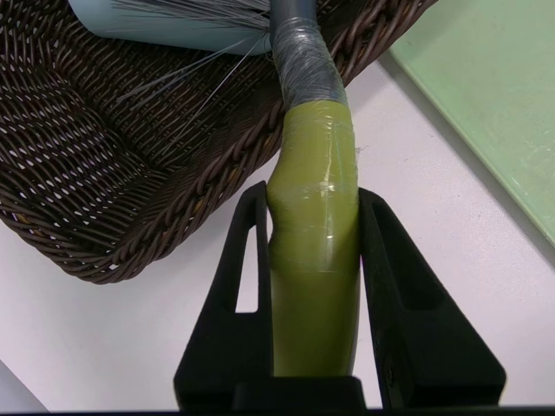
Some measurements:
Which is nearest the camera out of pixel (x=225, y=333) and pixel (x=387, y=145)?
Pixel (x=225, y=333).
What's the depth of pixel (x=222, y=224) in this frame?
27.9 centimetres.
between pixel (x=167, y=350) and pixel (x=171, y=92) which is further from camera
Pixel (x=167, y=350).
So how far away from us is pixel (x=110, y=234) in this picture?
20.9 centimetres.
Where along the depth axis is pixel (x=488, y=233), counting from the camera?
24.2 centimetres.
